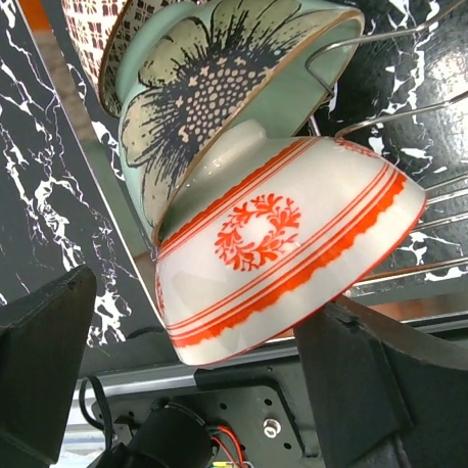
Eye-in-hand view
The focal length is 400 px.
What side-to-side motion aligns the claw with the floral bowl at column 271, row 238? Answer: 23 millimeters to the right.
